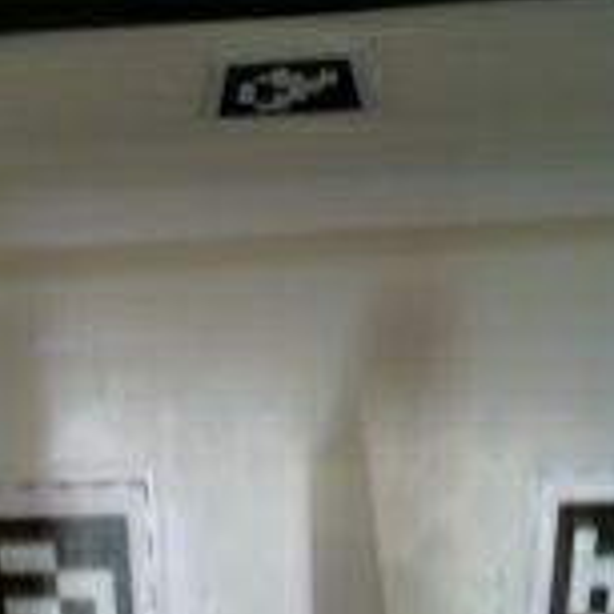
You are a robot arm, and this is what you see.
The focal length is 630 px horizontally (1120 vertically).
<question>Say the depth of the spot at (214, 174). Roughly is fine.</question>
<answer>Roughly 75 mm</answer>
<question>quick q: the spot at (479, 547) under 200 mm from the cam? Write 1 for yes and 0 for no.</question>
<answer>1</answer>
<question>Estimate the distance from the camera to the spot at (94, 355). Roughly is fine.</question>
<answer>Roughly 76 mm</answer>
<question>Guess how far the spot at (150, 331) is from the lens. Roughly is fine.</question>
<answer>Roughly 75 mm</answer>
